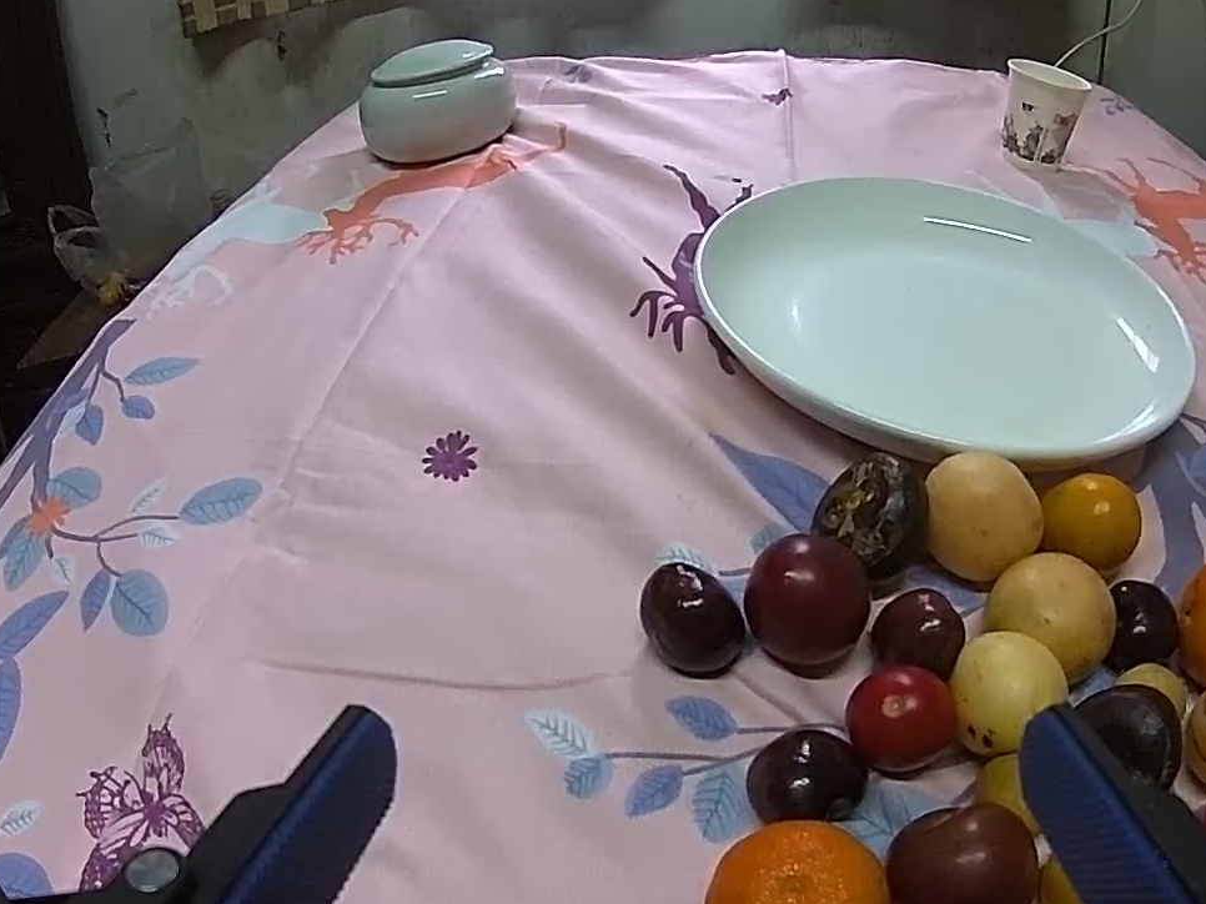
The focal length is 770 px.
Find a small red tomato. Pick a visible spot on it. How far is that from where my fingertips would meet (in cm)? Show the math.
Where the fingertips would meet: at (702, 690), depth ~ 13.1 cm
Small red tomato: at (902, 709), depth ~ 19.9 cm
Ahead = object depth - fingertip depth = 19.9 - 13.1 = 6.8 cm
Right of the fingertips ~ 5.4 cm
Down from the fingertips ~ 2.5 cm
Distance = sqrt(ahead**2 + right**2 + down**2) = sqrt(6.8**2 + 5.4**2 + 2.5**2) = 9.0 cm
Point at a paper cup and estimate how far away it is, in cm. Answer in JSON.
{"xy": [1048, 100], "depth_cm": 50.1}
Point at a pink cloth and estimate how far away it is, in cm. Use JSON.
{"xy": [388, 450], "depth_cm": 31.8}
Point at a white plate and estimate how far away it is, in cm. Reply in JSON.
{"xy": [936, 320], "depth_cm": 37.6}
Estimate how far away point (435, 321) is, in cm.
38.6
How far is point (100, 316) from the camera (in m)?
0.947
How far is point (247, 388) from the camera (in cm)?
34.7
